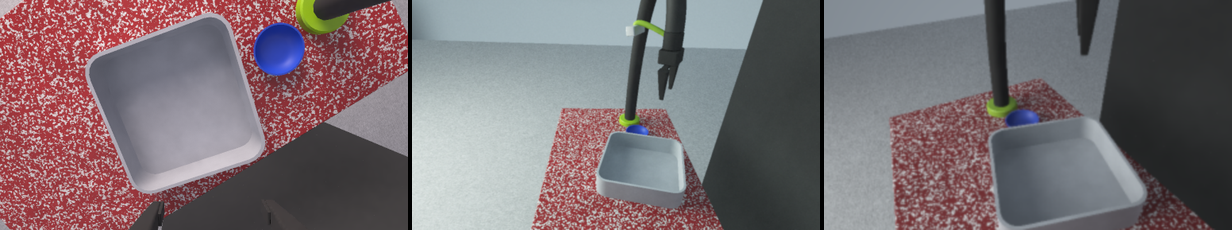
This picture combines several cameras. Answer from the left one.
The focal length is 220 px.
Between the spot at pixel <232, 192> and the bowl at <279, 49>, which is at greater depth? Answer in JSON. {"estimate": "spot at pixel <232, 192>"}
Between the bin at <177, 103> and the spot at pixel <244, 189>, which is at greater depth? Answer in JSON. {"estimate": "spot at pixel <244, 189>"}
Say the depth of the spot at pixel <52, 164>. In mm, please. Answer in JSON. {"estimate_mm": 448}
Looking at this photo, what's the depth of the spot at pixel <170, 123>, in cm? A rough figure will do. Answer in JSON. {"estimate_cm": 44}
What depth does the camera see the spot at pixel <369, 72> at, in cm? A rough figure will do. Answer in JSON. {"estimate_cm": 45}
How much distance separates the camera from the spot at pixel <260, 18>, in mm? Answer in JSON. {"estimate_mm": 411}
